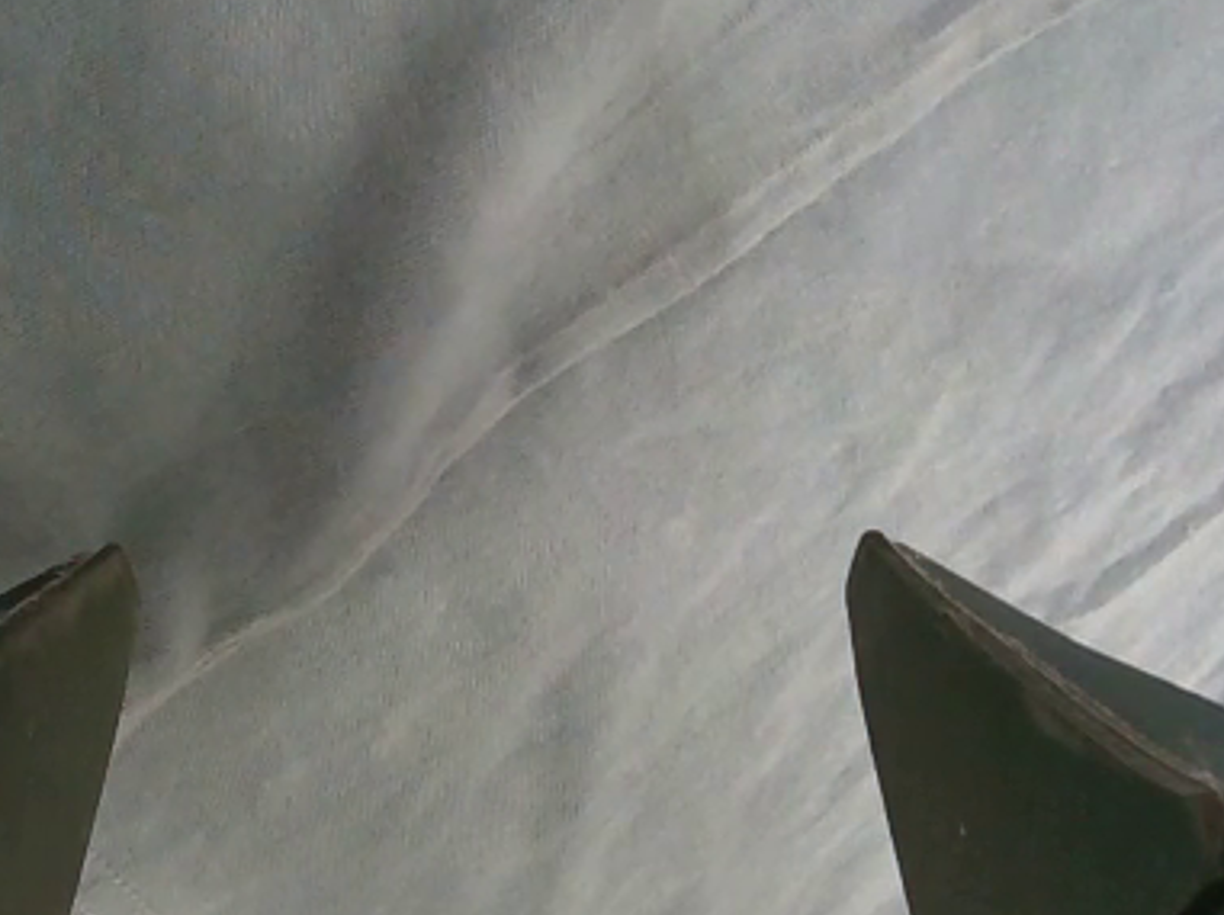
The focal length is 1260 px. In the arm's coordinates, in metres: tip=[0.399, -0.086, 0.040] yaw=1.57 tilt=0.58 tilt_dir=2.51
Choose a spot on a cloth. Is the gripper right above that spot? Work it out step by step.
Cloth: pixel (467, 146)
Going straight down, the gripper lands at: (406, 466)
Error right in the picture ≈ 0.009 m
Error up in the picture ≈ 0.044 m
Picture right, in the arm's axes = (cos(yaw), sin(yaw)) = (cos(1.57), sin(1.57)) = (0.001, 1.000)
Picture up, in the arm's axes = (-sin(yaw), cos(yaw)) = (-1.000, 0.001)
Move = error right × picture right + error up × picture up = 0.009 × (0.001, 1.000) + 0.044 × (-1.000, 0.001) = (-0.044, 0.009) m
Goal = tip + move = (0.399, -0.086) + (-0.044, 0.009) = (0.355, -0.077) m
Length of the move = √((-0.044)² + 0.009²) = 0.045 m
Lined up (within 0.02 m)? 0.045 ≥ 0.02, so no
